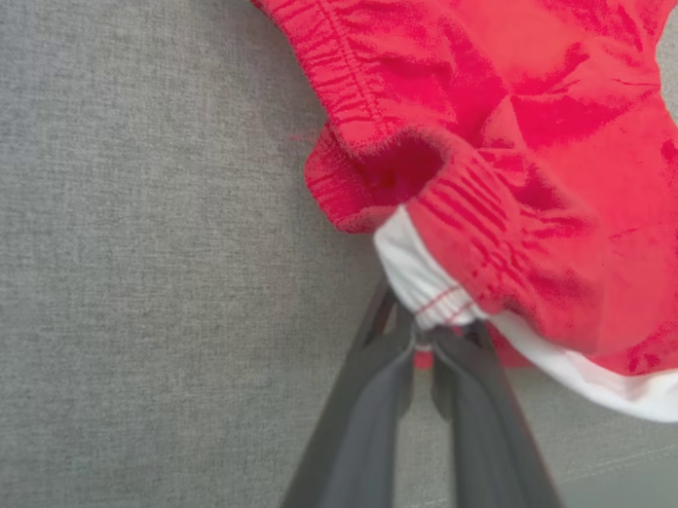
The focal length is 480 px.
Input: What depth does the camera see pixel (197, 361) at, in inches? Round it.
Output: 7 inches
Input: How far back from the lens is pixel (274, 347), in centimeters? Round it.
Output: 18 centimeters
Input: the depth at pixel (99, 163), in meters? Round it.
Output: 0.17 meters
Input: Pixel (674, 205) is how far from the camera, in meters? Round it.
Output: 0.22 meters
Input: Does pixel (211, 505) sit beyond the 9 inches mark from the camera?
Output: No
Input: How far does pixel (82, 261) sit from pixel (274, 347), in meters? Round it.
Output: 0.07 meters
